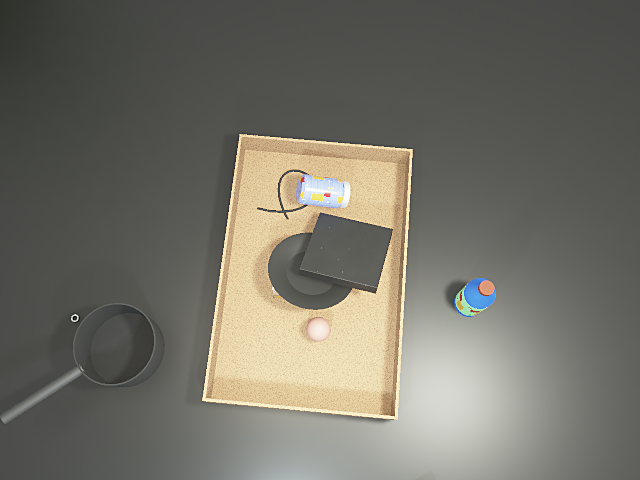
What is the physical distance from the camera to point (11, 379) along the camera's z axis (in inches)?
54.62

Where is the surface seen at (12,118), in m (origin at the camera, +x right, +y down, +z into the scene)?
(-0.753, -0.298, 1.563)

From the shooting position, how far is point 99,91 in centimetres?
158.5

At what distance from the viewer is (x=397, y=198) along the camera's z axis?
150.8cm

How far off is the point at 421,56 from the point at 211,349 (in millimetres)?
893

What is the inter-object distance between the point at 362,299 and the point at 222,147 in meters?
0.500

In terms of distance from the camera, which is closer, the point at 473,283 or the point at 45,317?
the point at 473,283

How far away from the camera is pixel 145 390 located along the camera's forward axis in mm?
1383

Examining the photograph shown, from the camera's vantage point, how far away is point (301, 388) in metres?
1.383

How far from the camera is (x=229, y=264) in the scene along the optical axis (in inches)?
57.42

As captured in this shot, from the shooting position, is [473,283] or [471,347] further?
[471,347]

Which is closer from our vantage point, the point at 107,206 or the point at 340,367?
the point at 340,367

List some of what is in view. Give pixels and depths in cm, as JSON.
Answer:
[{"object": "ball", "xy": [318, 329], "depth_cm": 136.6}, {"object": "jar", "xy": [322, 191], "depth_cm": 142.8}]

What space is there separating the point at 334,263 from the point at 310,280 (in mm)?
70

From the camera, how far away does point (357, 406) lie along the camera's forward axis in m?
1.373

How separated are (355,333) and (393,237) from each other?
24.1 cm

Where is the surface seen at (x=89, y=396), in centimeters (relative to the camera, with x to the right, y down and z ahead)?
(-49.8, 33.8, 137.8)

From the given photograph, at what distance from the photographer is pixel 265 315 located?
1.427 meters
